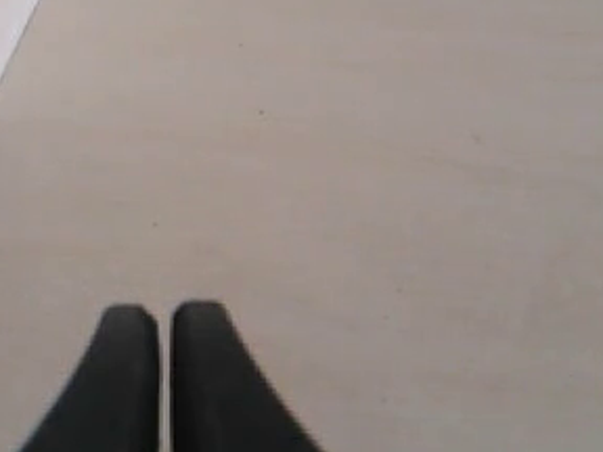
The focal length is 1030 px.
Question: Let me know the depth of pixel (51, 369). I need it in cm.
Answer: 36.0 centimetres

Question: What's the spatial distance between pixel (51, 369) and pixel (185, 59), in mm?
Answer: 219 millimetres

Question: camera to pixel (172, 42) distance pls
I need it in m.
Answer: 0.543 metres

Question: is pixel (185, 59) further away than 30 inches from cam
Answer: no

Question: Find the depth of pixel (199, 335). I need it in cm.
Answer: 10.8 centimetres

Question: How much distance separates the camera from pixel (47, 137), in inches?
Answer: 18.3 inches

